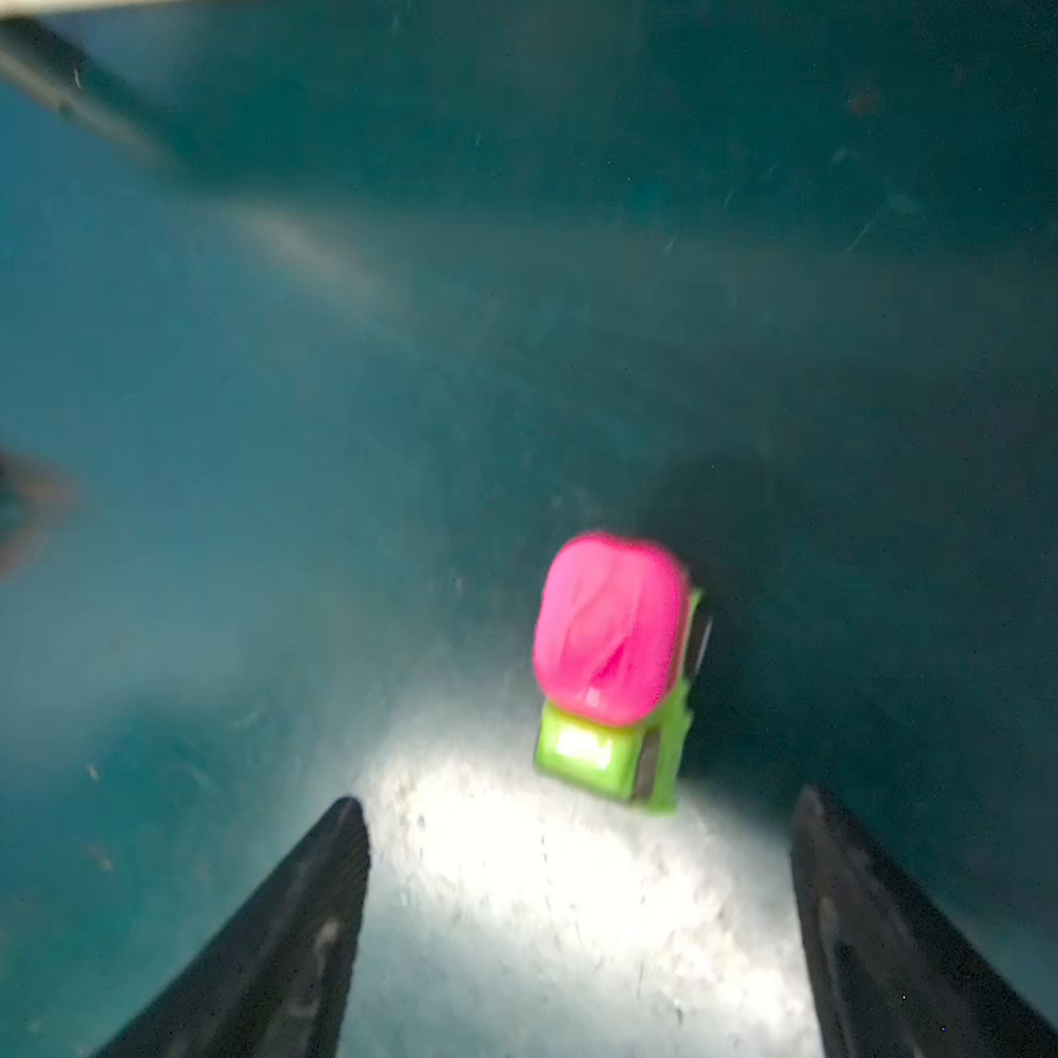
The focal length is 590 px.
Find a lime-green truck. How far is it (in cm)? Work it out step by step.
Pixel: (616, 668)
Opposite edges: (590, 792), (640, 540)
Span in pixels = sqrt((640 - 590)^2 + (792 - 540)^2) = 257 px
True span: about 4.2 cm
Distance from the camera = focal length * true span / span in pixels = 590 * 4.2 / 257 = 9.6 cm
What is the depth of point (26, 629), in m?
0.207
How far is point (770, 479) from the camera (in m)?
0.126
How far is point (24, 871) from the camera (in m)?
0.197
